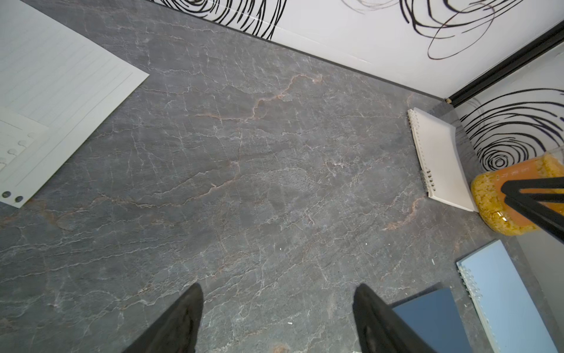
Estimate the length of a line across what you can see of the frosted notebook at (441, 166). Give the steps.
True span ≈ 20.9 cm
Opposite edges: (428, 114), (452, 205)
Apparent span = √((452 - 428)² + (205 - 114)²) = 94 px
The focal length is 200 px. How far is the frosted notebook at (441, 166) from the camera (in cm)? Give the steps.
Distance = focal length × true span / apparent span = 200 × 20.9 / 94 = 44.5 cm
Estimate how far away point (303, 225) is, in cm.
25.9
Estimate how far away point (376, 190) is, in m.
0.34
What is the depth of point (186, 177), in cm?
22.3
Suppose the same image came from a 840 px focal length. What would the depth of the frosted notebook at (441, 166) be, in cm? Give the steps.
Distance = focal length × true span / apparent span = 840 × 20.9 / 94 = 186.8 cm
